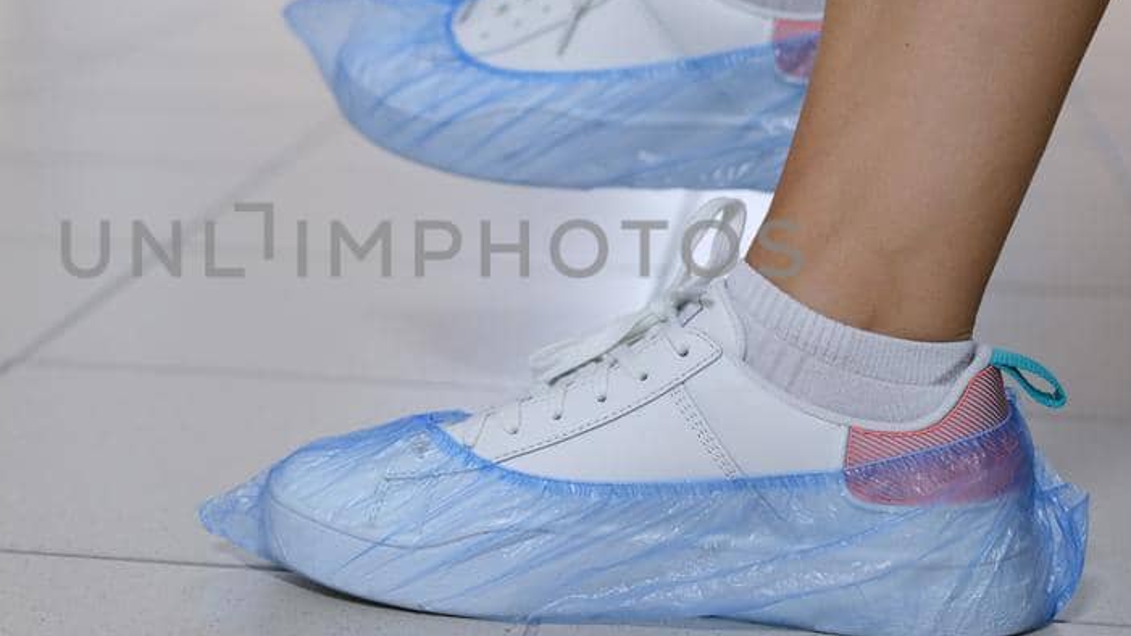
larger camera distance the spot at <438, 33> or the blue shoe cover at pixel <675, 535> = the spot at <438, 33>
depth at the pink panel on sneaker at pixel <949, 465> = 1.166 meters
true distance the blue shoe cover at pixel <675, 535> to the white sock at pixel <843, 357> = 0.087 meters
